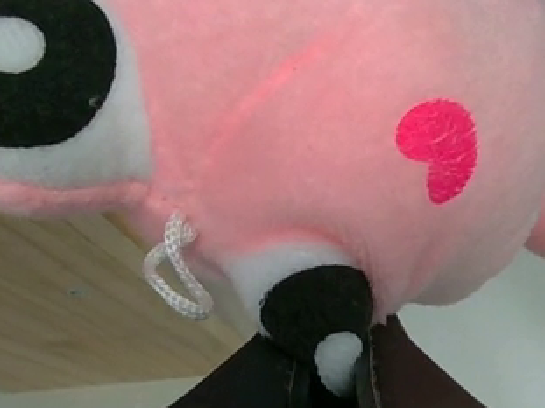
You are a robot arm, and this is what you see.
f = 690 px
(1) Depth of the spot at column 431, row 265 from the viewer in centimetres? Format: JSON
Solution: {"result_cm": 11.3}
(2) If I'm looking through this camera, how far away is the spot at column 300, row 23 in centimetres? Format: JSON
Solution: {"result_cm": 9.9}
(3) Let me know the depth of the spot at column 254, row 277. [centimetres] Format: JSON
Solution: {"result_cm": 10.5}
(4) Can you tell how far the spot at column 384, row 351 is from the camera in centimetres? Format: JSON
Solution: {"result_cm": 9.9}
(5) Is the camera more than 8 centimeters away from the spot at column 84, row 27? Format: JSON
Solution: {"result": true}
